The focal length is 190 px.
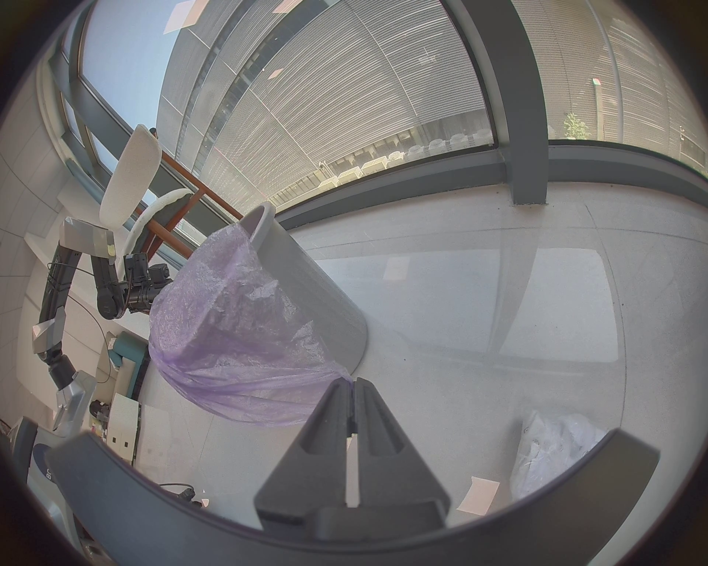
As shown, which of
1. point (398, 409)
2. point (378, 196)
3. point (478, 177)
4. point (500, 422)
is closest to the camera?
point (500, 422)

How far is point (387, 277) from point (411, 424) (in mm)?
242

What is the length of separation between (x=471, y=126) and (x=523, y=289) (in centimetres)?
36.1

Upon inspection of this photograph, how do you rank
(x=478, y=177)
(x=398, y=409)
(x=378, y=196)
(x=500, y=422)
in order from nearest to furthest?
(x=500, y=422), (x=398, y=409), (x=478, y=177), (x=378, y=196)

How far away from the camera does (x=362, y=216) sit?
0.516 metres

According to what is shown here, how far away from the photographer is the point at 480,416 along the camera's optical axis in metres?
0.165

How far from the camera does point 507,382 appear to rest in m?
0.168

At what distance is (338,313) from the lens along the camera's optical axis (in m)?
0.246

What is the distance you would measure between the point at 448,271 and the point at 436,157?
30.7 centimetres

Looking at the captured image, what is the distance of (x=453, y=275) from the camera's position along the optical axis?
281 millimetres

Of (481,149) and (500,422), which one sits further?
(481,149)

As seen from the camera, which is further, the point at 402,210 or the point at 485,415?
the point at 402,210

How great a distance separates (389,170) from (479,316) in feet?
1.435

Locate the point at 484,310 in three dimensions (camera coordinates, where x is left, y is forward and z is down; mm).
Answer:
(-179, 228, 37)

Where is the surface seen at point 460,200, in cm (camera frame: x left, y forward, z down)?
(-22.5, 35.0, -17.3)

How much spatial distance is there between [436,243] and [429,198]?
146 mm

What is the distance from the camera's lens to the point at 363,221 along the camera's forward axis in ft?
1.629

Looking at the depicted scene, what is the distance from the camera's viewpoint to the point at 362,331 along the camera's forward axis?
29.1cm

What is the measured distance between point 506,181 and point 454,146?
0.483 ft

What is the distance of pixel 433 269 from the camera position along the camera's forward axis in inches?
12.05

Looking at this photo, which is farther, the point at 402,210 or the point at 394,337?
the point at 402,210

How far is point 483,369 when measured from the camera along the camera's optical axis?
7.54 inches

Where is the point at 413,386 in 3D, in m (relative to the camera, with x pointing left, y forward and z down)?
(-0.080, 0.228, 0.136)
